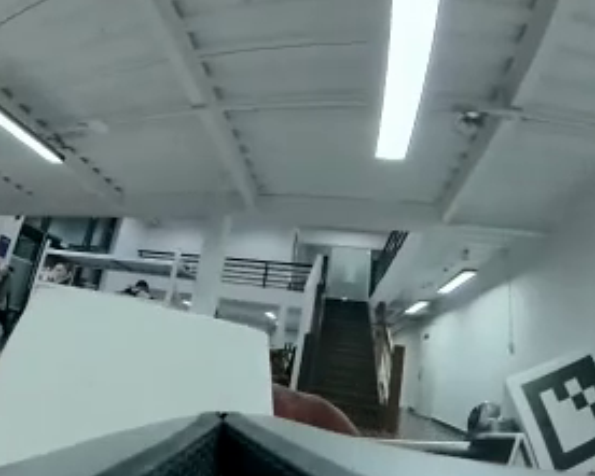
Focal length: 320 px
How far is pixel column 154, row 250 away from pixel column 240, row 186 (m)? Tell me briefly.
Answer: Around 2.32 m.
How far is pixel column 190, row 98 away from pixel column 434, row 126 (m)? Tell me briefly.
Answer: Around 1.79 m.
How far is pixel column 59, row 171 away from pixel column 102, row 246 (m)? Tell me briefly.
Answer: Around 1.71 m.
What is the distance between the camera and pixel column 240, row 186 (m)? Tell me briefly.
Answer: Close to 3.24 m.
Quick one: depth of pixel column 59, row 171 (m)? Tell me briefly.
Answer: Around 3.36 m.
For this image, determine the depth of pixel column 190, row 98. Report lengths in m. Tell me briefly.
Answer: Roughly 2.08 m.
In this photo, does pixel column 154, row 250 lie less than 8.6 m from the point the shot was taken from? (yes/no)
Answer: yes
pixel column 434, row 126 vs pixel column 102, row 246, which is further away
Answer in a sentence.
Answer: Pixel column 102, row 246 is further away.
